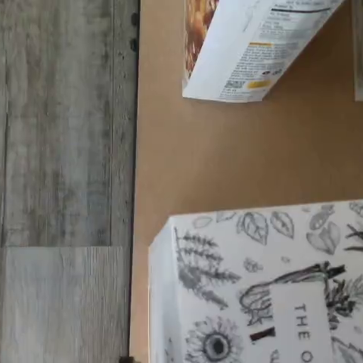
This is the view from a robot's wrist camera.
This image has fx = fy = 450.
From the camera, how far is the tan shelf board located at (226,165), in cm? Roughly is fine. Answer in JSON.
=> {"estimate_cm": 32}
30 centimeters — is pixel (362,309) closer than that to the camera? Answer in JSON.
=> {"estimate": true}
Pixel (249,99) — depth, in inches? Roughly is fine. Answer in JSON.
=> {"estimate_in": 13}
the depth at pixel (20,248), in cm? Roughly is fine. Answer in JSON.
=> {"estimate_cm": 36}
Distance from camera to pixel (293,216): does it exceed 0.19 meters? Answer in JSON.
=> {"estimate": false}
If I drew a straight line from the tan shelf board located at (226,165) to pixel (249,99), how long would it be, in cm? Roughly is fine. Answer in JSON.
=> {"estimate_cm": 5}
